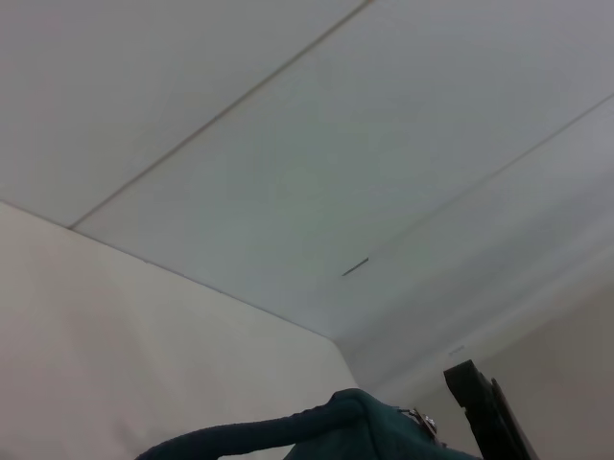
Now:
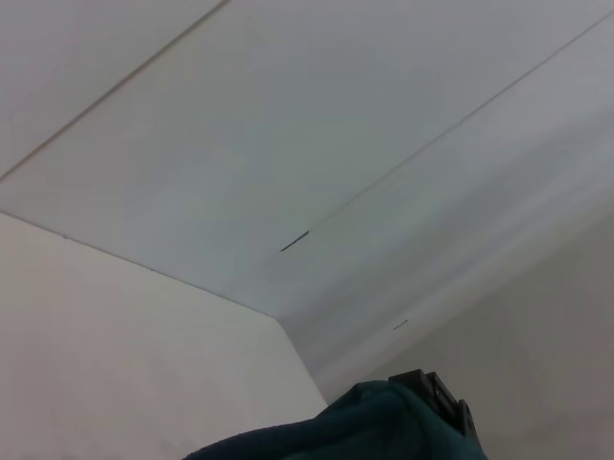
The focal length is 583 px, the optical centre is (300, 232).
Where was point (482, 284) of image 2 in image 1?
[540, 312]
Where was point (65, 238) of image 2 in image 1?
[146, 261]
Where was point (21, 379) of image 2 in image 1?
[110, 394]
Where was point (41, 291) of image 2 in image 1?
[126, 312]
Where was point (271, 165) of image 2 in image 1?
[336, 196]
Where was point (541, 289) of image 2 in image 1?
[603, 320]
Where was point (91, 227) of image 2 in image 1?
[169, 252]
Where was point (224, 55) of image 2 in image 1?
[300, 98]
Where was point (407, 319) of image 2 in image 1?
[462, 345]
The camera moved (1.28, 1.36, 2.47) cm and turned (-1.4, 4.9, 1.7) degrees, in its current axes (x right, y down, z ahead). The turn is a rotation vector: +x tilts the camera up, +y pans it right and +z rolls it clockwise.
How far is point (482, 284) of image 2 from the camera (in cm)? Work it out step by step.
Same point in image 1: (540, 312)
Lens distortion: small
Without the rotation = (540, 312) rotated by (1.4, -4.9, -1.7) degrees = (485, 289)
Disparity in y = 289 - 284 = 5 px, too small to triangulate
Depth by eye ≈ 139.9 cm
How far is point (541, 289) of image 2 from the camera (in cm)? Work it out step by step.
Same point in image 1: (603, 320)
Lens distortion: small
Without the rotation = (603, 320) rotated by (1.4, -4.9, -1.7) degrees = (544, 294)
Disparity in y = 294 - 289 = 5 px, too small to triangulate
Depth by eye ≈ 151.8 cm
